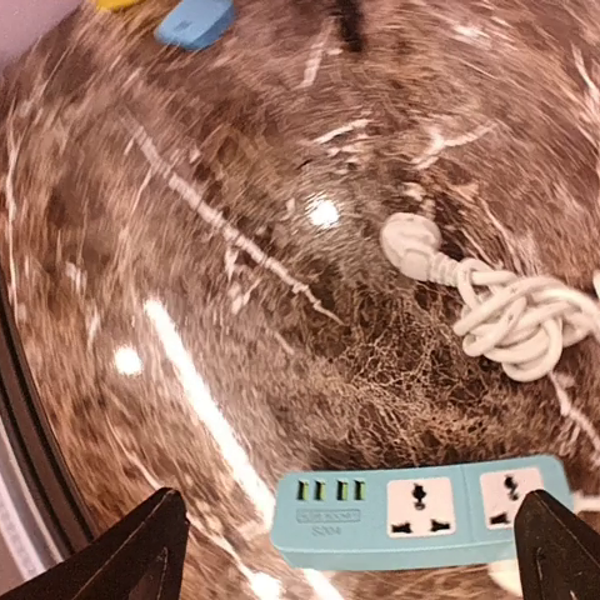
If the image were rotated 180 degrees, which side of the blue plug at (x=195, y=24) would the teal socket block at (x=426, y=518) be on, left or right?
(A) left
(B) right
=> (A) left
In the camera image, the blue plug at (x=195, y=24) is absent from which side of the teal socket block at (x=426, y=518): left or right?
(A) right
(B) left
=> (A) right
If the two objects were slid sideways until they lined up along the camera's line of sight, which would be blocked from view, the blue plug at (x=195, y=24) or the teal socket block at (x=426, y=518)?
(A) the teal socket block
(B) the blue plug
=> (B) the blue plug
